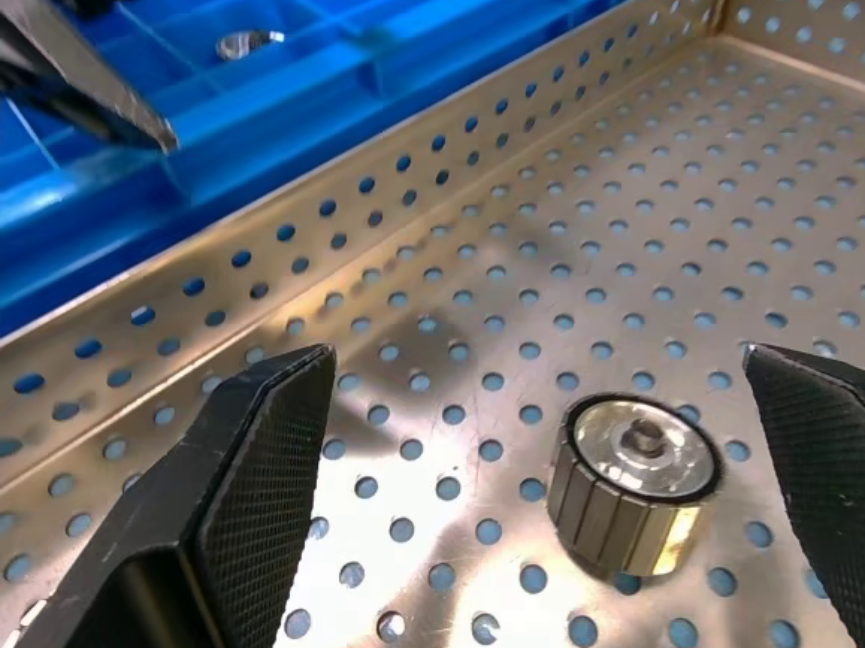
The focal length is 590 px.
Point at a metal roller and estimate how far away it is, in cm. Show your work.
Position in the image: (635, 480)
Edges: (620, 571), (648, 403)
Size in the image = √((648 − 620)² + (571 − 403)²) = 170 px
Real size ≈ 3.7 cm
Distance from the camera = focal length × real size ÷ size in the image = 590 × 3.7 ÷ 170 = 12.8 cm
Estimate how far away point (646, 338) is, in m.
0.18
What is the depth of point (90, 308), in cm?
14.9
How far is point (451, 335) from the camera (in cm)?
18.4
